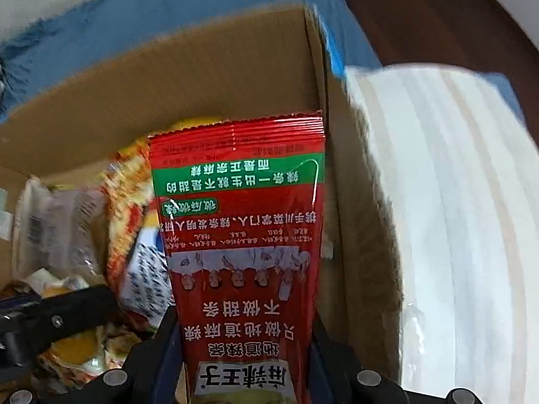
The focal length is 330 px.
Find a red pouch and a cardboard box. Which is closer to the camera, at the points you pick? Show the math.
Red pouch: pixel (238, 190), depth ≈ 8.9 cm
Cardboard box: pixel (256, 64), depth ≈ 18.7 cm
Depths: 8.9 < 18.7
Closer to the camera: red pouch
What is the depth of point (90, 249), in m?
0.23
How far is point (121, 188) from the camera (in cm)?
23.7
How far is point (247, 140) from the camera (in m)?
0.09
